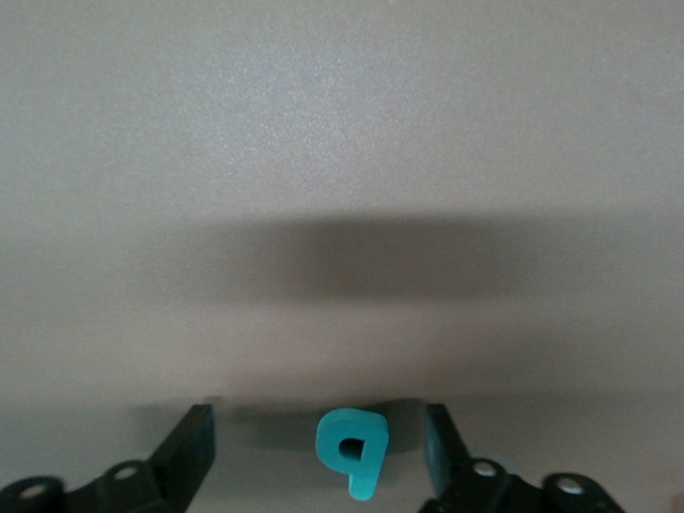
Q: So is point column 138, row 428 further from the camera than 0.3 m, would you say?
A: No
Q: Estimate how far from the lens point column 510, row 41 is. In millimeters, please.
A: I'd estimate 130 mm.
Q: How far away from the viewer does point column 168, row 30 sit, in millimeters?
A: It's roughly 132 mm from the lens.
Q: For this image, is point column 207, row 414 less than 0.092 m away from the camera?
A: No
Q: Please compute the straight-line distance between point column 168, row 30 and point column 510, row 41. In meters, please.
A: They're about 0.109 m apart.
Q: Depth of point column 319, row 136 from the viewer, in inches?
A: It's roughly 5.4 in from the lens.
